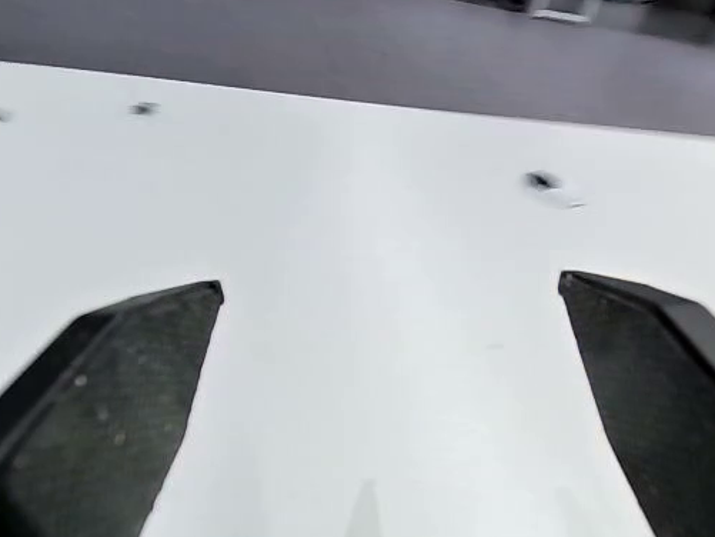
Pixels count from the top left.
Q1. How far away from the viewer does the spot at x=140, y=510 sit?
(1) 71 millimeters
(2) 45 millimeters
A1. 1

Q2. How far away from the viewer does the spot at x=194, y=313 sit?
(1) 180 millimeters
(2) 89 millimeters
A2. 2

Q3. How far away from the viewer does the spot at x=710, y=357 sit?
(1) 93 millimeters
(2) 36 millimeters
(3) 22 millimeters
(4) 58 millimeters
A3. 4

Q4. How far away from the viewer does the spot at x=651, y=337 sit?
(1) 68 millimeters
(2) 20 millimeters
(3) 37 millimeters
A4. 1

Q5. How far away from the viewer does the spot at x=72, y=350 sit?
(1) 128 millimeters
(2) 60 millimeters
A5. 2

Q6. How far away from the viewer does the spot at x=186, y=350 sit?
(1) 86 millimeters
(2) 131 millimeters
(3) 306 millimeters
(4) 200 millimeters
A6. 1

